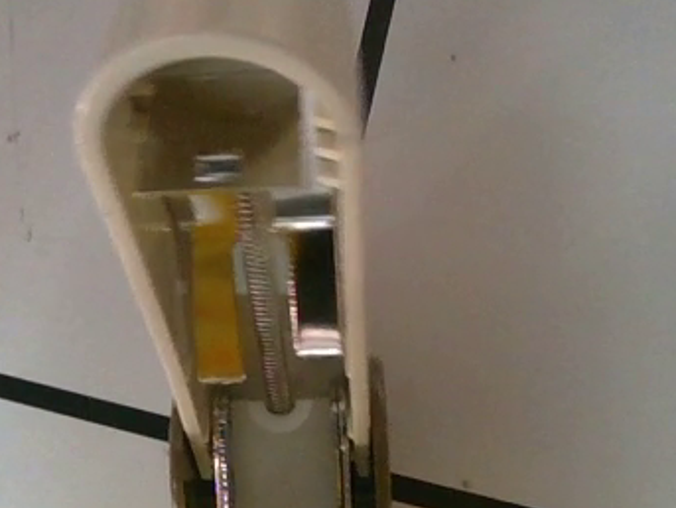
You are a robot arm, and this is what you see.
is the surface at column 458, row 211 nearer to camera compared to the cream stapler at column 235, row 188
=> nope
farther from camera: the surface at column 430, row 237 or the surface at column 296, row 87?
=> surface at column 430, row 237
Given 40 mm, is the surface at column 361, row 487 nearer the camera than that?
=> nope
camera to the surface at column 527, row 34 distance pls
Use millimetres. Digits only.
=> 125
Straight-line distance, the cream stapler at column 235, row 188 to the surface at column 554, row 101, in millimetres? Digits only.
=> 70
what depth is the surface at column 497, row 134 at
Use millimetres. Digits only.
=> 123
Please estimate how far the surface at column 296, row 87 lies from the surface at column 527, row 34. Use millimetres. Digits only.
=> 71
